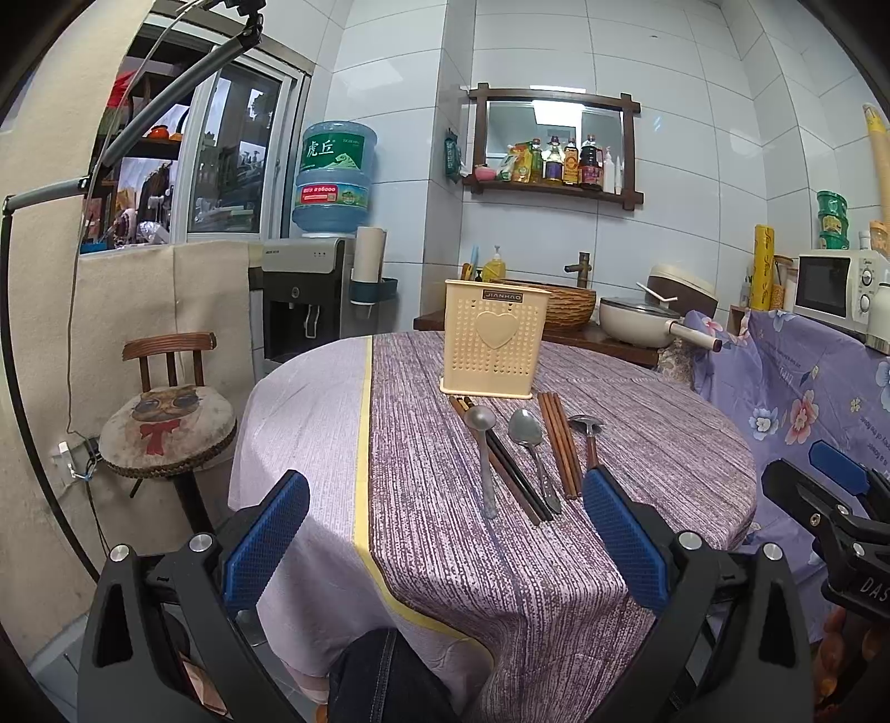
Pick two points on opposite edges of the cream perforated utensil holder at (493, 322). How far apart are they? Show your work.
True size ≈ 12.9 cm
Opposite edges: (445, 336), (539, 344)
Apparent size = √((539 - 445)² + (344 - 336)²) = 94 px
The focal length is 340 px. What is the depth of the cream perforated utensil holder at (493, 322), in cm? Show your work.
Depth = focal length × true size / apparent size = 340 × 12.9 / 94 = 46.7 cm
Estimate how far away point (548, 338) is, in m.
0.98
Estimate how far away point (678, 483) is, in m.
0.28
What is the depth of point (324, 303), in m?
0.95
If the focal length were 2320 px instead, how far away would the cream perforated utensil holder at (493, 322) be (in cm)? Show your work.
Depth = focal length × true size / apparent size = 2320 × 12.9 / 94 = 318.4 cm
